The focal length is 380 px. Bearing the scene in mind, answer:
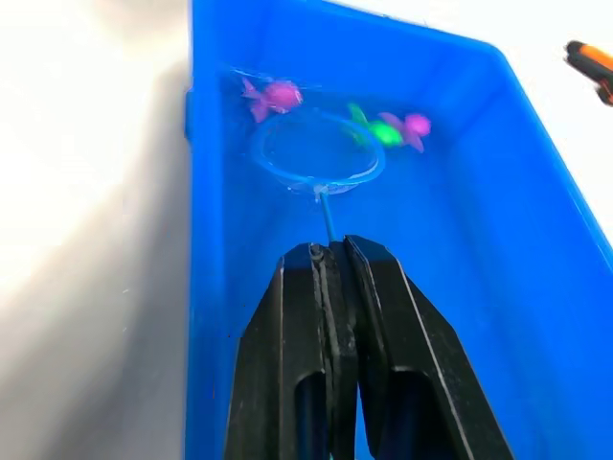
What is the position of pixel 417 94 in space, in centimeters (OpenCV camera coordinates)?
(7.7, -9.3, 25.9)

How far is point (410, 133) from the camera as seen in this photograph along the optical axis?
25.3cm

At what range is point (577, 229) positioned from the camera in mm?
187

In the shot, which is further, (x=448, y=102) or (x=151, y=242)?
(x=448, y=102)

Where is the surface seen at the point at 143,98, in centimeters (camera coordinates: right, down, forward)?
(-9.4, -7.5, 21.5)

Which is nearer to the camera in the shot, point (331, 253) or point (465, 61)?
point (331, 253)

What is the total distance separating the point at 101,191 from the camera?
0.186 meters

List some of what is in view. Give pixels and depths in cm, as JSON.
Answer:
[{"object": "pink fish", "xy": [277, 95], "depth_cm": 22.2}, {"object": "green fish", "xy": [380, 127], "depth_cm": 24.1}]

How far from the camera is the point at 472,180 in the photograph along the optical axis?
240 millimetres

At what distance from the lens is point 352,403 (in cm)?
6.2

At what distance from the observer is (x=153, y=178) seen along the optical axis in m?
0.195

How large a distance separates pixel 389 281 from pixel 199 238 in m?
0.069

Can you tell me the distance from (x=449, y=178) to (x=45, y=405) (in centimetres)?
24.3

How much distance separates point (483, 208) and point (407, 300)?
0.192 metres

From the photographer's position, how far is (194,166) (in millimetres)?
130

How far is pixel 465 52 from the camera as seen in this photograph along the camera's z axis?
0.768 ft

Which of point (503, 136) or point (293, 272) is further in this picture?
point (503, 136)

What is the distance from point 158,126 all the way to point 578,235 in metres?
0.228
